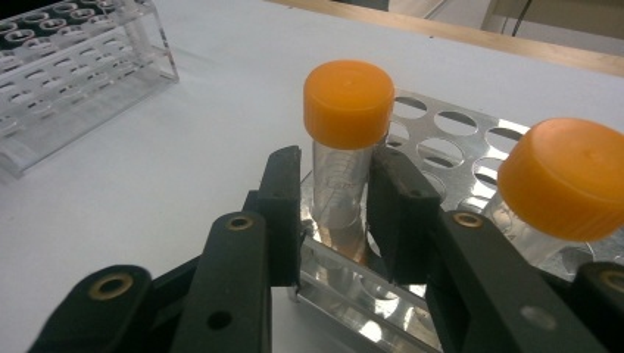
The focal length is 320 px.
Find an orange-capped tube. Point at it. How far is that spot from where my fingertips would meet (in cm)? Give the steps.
Where the fingertips would meet: pixel (336, 195), depth ≈ 11.2 cm
Orange-capped tube: pixel (349, 87), depth ≈ 7.2 cm
Forward = object depth − fingertip depth = 7.2 − 11.2 = -4.0 cm
Right of the fingertips ≈ 0.0 cm
Down from the fingertips ≈ -2.7 cm
Total distance = √(forward² + right² + down²) = √((-4.0)² + 0.0² + (-2.7)²) = 4.8 cm
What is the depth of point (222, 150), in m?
0.247
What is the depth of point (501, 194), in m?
0.056
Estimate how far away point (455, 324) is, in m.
0.066
